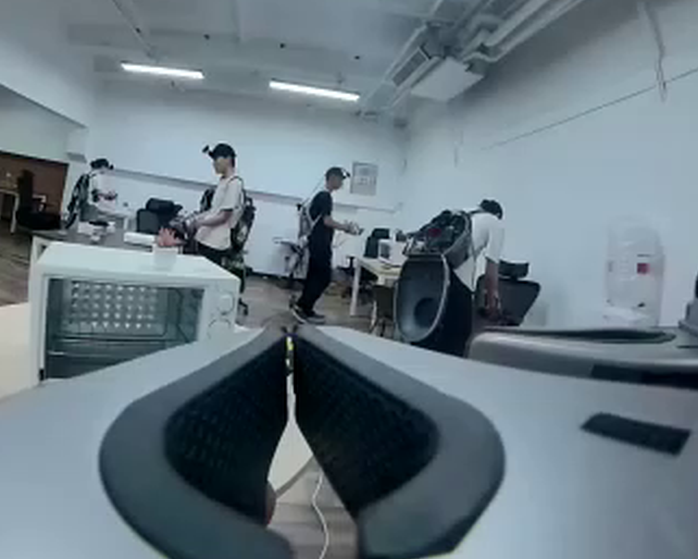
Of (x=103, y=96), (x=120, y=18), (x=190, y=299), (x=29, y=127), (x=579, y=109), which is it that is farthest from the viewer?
(x=103, y=96)

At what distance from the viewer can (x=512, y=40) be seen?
2.23 meters

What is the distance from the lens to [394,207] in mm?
5458

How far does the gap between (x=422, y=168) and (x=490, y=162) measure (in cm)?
158.8

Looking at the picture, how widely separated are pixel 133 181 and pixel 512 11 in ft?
17.99

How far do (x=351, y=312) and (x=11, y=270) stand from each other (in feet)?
12.61

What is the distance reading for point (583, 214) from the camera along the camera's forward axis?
88.64 inches

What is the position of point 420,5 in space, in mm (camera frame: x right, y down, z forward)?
(821, -2514, 2421)

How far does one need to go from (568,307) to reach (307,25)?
3.83 m

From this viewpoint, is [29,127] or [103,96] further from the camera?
[103,96]

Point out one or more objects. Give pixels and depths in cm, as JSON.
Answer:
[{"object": "oven", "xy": [129, 307], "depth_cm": 77.5}]

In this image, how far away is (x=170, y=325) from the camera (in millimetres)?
847

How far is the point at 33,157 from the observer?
3.42 metres

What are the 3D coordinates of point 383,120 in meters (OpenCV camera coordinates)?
(0.671, -2.635, 5.154)

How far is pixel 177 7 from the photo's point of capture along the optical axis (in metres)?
2.57

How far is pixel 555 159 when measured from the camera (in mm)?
2479

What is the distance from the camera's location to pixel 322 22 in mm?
2966

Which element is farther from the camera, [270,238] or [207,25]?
[270,238]
